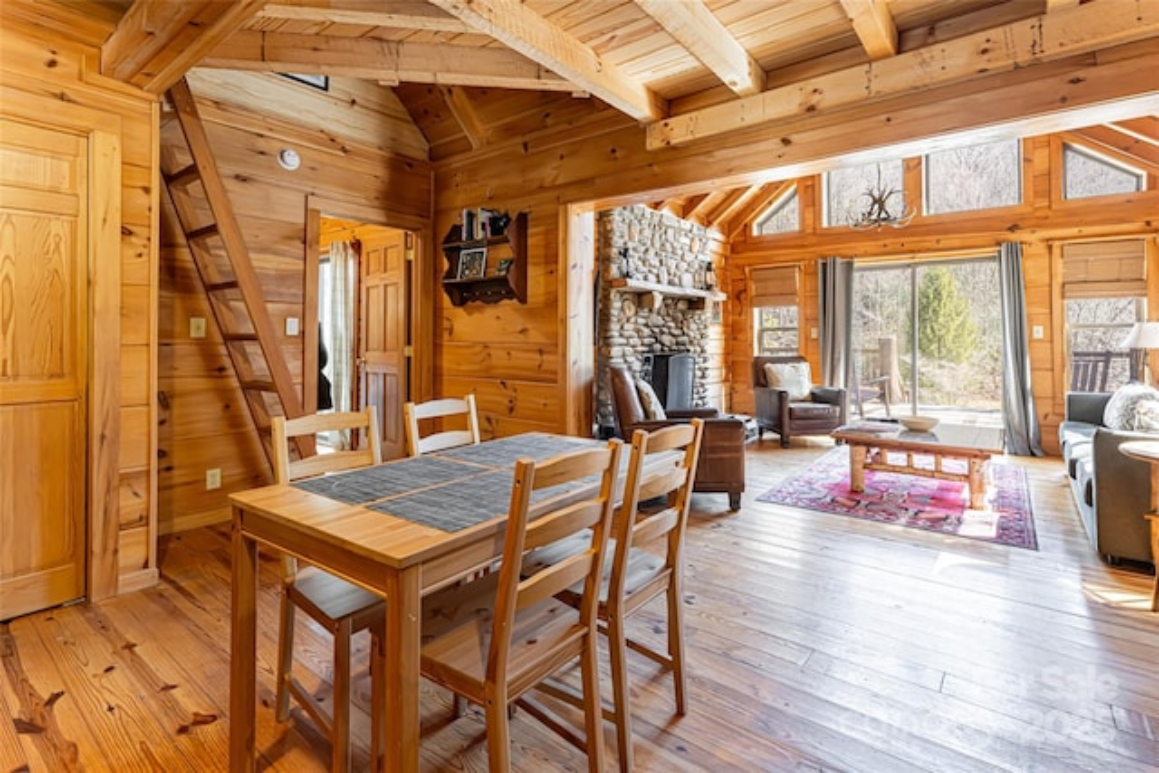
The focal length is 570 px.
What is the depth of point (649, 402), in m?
4.289
